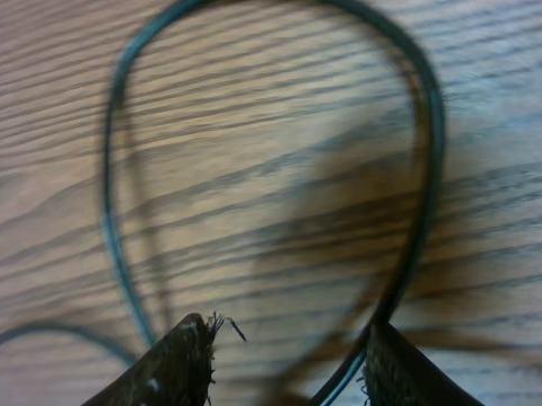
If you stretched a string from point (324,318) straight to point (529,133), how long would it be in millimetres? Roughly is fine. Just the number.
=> 82
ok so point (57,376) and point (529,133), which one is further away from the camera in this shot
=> point (57,376)
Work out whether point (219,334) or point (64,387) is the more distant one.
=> point (64,387)
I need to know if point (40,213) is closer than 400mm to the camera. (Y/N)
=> Y
